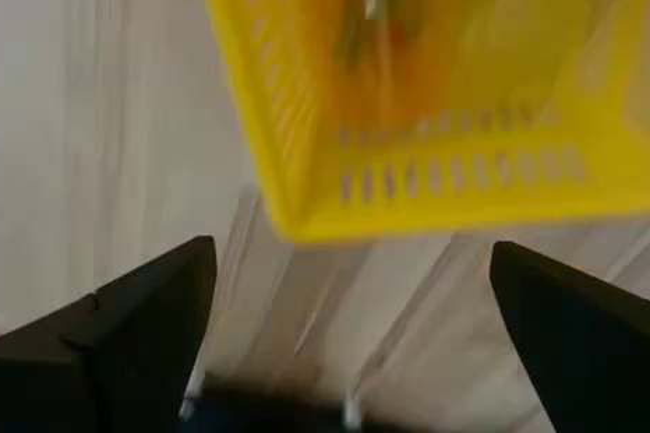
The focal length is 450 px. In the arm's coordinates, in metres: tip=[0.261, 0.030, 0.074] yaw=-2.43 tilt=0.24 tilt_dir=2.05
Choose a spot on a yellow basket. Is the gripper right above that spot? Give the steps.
Yellow basket: at (575, 84)
Spot straight below the gripper: (358, 184)
Gap right in the image ~ 0.072 m
Gap up in the image ~ 0.021 m
Image right, in the arm's axes = (cos(yaw), sin(yaw)) = (cos(-2.43), sin(-2.43)) = (-0.757, -0.653)
Image up, in the arm's axes = (-sin(yaw), cos(yaw)) = (0.653, -0.757)
Move = gap right * image right + gap up * image up = 0.072 * (-0.757, -0.653) + 0.021 * (0.653, -0.757) = (-0.041, -0.063) m
Goal = tip + move = (0.261, 0.030) + (-0.041, -0.063) = (0.220, -0.033) m
Length of the move = sqrt((-0.041)**2 + (-0.063)**2) = 0.075 m
Lined up (within 0.02 m)? 0.075 >= 0.02, so no
